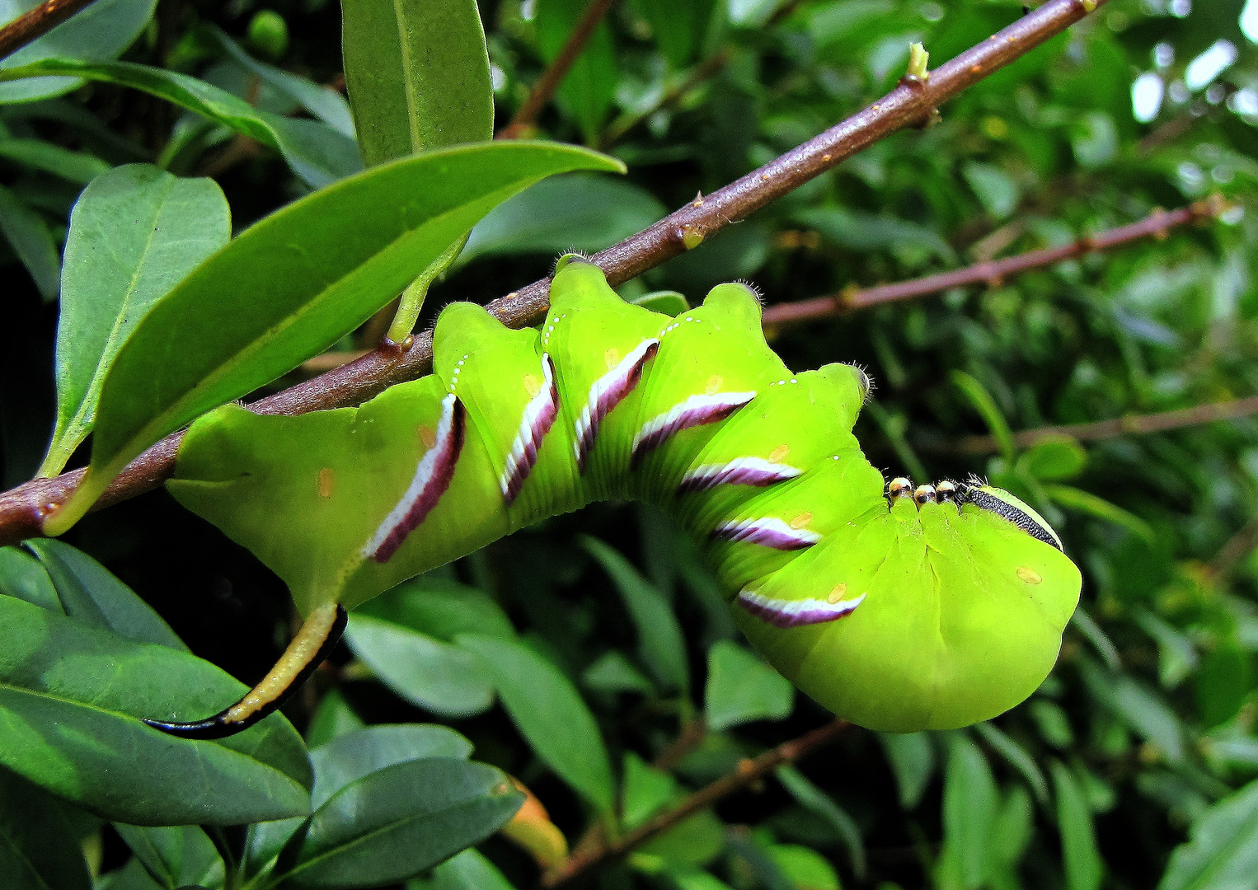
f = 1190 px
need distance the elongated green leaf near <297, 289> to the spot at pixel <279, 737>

In the real scene, the elongated green leaf near <297, 289> and the spot at pixel <279, 737> are separated by 1.8 in, point to point.

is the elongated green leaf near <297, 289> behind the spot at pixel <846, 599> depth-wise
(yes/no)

No.

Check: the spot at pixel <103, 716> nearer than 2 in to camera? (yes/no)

No.

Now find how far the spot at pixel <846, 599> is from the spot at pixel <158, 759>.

In the real scene, the spot at pixel <158, 759> and the spot at pixel <846, 599> are separated by 2.7 in, point to point.

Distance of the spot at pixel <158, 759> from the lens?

The spot at pixel <158, 759> appears at a camera distance of 4.2 in.

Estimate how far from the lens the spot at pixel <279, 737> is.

From the viewpoint of this photo, the spot at pixel <279, 737> is 4.6 in away.

